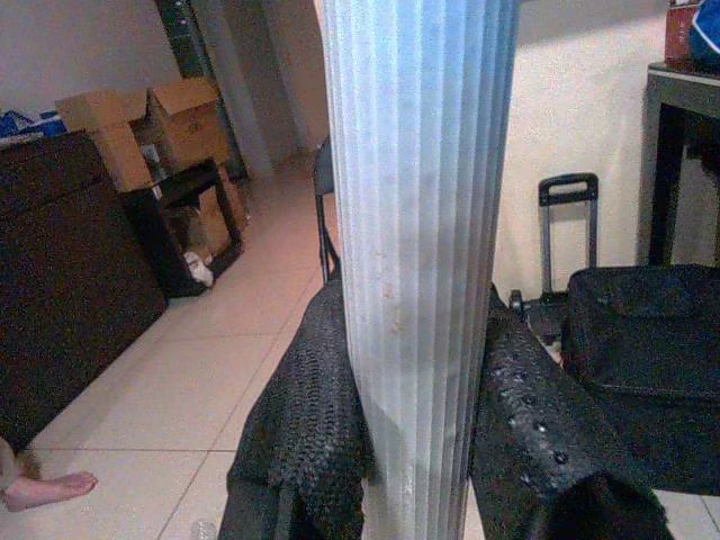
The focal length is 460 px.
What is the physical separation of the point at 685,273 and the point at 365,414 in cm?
115.2

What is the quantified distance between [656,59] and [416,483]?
1.275 m

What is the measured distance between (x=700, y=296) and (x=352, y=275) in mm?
1110

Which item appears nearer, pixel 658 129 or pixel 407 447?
pixel 407 447

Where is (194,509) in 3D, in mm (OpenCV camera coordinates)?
(-377, 541, 1029)

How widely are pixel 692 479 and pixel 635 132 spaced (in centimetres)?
77.7

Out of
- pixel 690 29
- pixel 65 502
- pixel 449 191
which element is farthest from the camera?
pixel 65 502

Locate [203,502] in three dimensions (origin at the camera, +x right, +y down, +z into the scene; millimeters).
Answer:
(-361, 531, 1039)

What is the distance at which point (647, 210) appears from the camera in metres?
1.142

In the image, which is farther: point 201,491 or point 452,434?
point 201,491

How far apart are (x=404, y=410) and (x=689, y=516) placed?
1034 millimetres

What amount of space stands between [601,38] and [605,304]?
1.992ft

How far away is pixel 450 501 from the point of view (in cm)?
8.0

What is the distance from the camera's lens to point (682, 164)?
42.84 inches

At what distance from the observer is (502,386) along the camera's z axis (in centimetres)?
7.2

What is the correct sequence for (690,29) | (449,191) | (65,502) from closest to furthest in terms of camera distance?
(449,191)
(690,29)
(65,502)

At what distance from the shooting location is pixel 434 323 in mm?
61

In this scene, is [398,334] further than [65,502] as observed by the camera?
No

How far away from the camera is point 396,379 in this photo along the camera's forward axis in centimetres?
6.6

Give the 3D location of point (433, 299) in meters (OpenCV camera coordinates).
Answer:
(0.009, 0.004, 0.060)

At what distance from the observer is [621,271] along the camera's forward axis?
3.460ft

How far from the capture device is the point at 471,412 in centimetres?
6.9

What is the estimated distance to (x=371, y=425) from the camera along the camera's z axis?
0.235 feet
